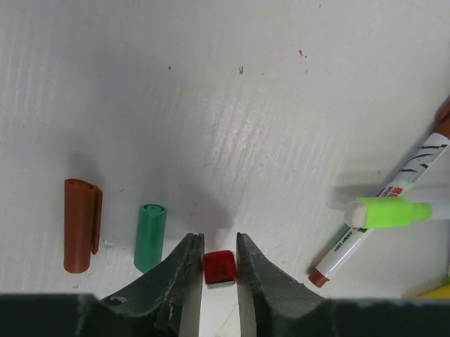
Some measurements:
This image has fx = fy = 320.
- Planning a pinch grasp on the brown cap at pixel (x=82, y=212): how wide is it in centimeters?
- 1.4 cm.
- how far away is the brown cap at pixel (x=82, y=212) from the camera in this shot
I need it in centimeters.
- 13.2 cm.
